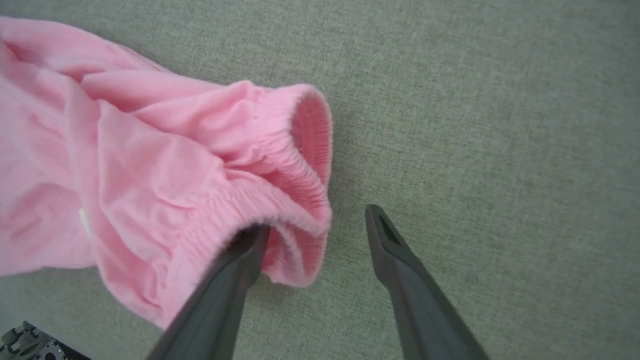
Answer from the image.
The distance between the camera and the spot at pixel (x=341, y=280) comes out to 0.13 m.
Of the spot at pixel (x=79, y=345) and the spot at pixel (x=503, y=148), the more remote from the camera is the spot at pixel (x=79, y=345).
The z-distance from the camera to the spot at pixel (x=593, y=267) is 0.12 m.
